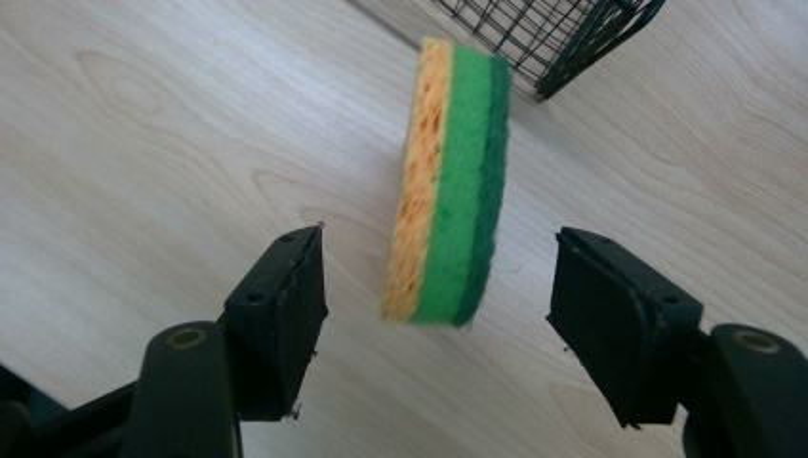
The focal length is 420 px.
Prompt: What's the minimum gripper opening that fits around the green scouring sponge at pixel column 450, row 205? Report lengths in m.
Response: 0.025 meters.

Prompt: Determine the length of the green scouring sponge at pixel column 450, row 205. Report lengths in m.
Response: 0.074 meters.

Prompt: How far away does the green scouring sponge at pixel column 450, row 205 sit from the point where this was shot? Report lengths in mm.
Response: 101 millimeters.

